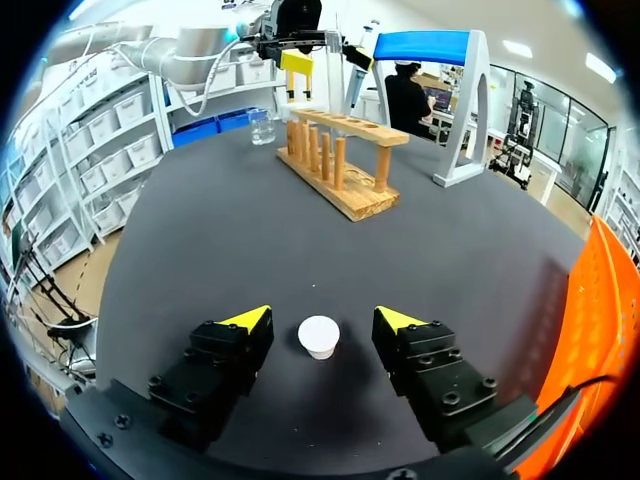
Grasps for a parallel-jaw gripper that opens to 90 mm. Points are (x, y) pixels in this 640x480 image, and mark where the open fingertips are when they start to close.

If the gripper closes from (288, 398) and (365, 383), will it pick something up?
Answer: No

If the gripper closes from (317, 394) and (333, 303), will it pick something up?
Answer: Yes

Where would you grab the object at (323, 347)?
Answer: [[284, 348], [355, 339]]

